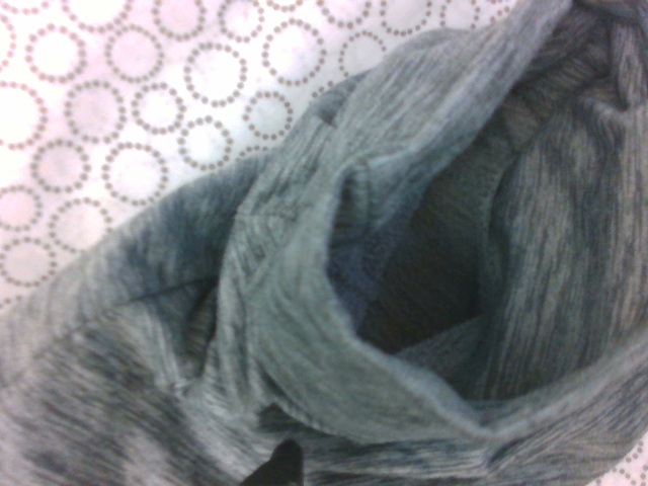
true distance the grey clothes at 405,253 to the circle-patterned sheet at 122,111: 9.9 centimetres
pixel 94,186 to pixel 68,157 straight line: 1.1 centimetres
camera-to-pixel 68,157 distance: 18.7 centimetres
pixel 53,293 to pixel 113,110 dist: 5.8 centimetres
